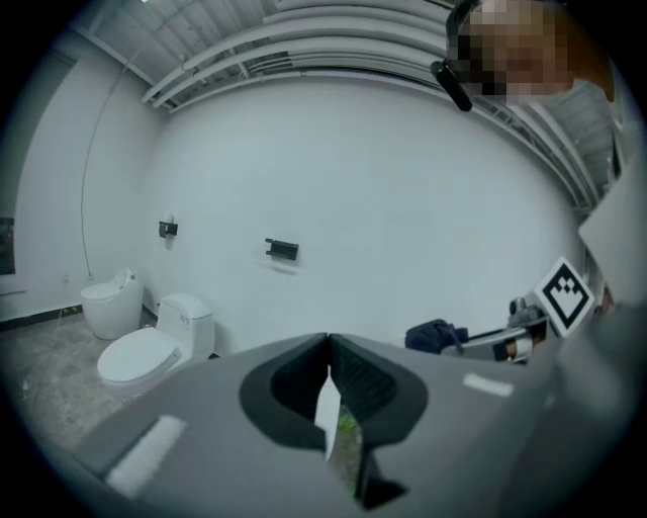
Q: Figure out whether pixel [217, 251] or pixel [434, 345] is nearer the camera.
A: Pixel [434, 345].
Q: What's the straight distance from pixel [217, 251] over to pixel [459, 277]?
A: 1614 mm.
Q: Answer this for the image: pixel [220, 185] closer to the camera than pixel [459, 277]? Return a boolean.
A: False
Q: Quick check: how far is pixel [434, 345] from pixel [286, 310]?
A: 877 mm.
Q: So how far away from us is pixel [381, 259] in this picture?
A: 822 mm.
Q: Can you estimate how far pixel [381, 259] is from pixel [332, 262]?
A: 280 mm.
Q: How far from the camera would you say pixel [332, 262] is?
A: 858 mm.
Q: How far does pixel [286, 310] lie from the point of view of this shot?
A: 902 mm.
